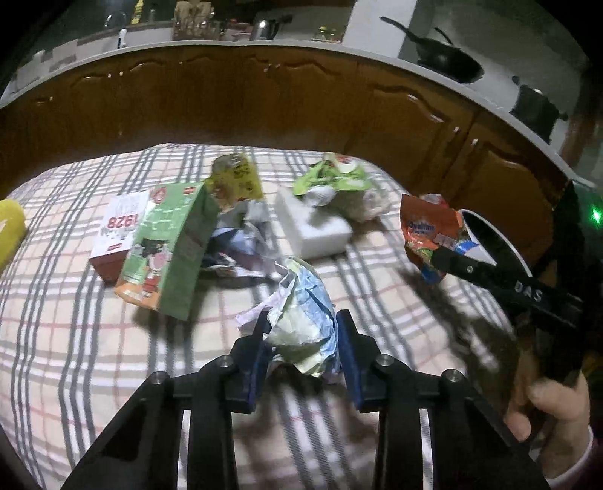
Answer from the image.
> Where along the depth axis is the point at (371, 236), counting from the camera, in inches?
It's roughly 10.5 in from the lens.
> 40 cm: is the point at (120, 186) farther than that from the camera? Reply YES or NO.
NO.
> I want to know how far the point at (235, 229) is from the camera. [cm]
Approximately 17.0 cm.
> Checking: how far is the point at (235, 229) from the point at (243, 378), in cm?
Just about 12.2 cm.
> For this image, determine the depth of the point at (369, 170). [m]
The depth is 0.383 m.
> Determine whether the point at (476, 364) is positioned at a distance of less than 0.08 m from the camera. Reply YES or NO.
NO.
